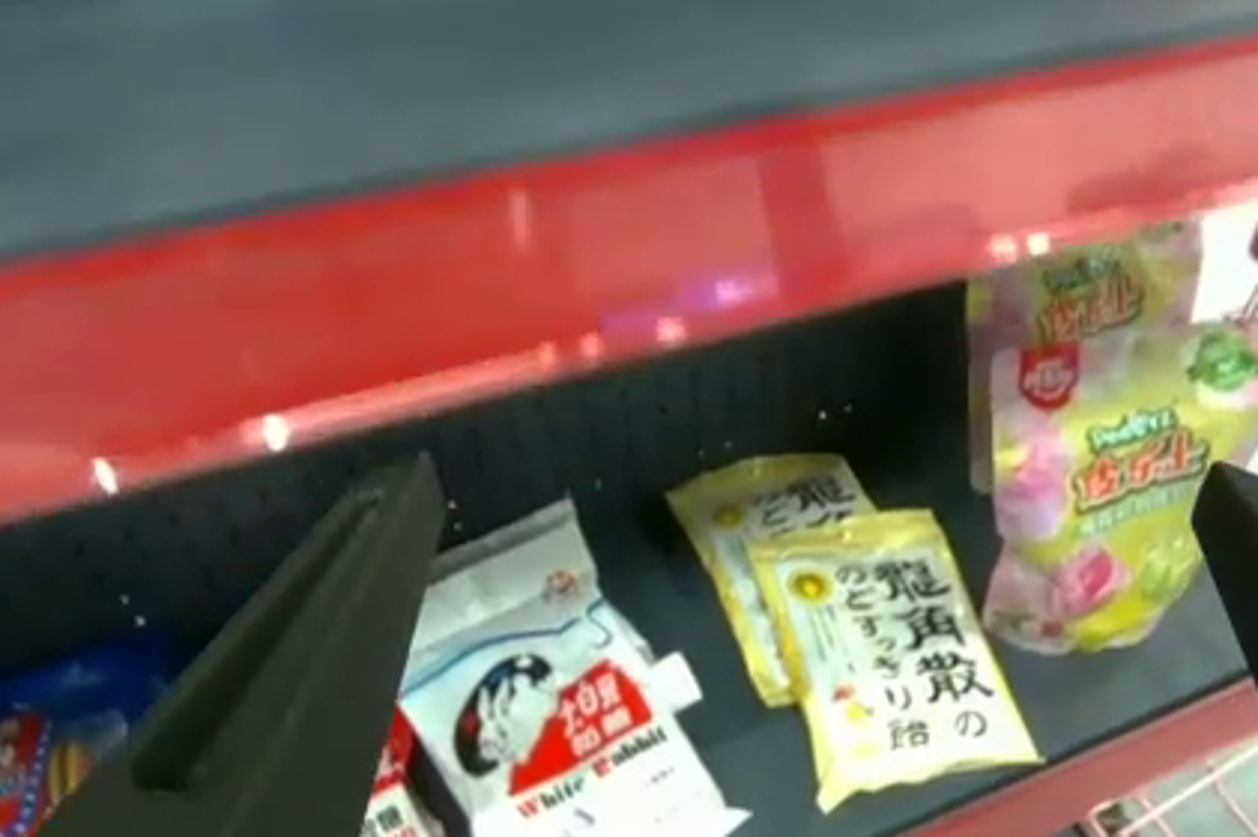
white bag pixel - column 557, row 742
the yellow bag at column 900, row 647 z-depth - 59.0 cm
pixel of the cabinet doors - Can't see any cabinet doors
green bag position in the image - column 1086, row 431
